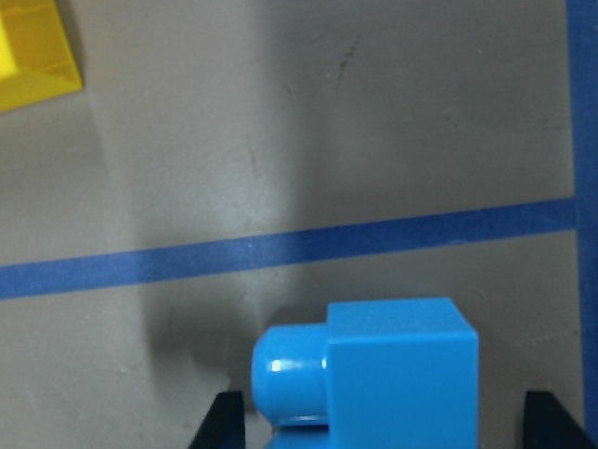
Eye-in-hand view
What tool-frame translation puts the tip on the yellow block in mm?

To get to the yellow block: 87 mm to the left, 100 mm up and 30 mm back.

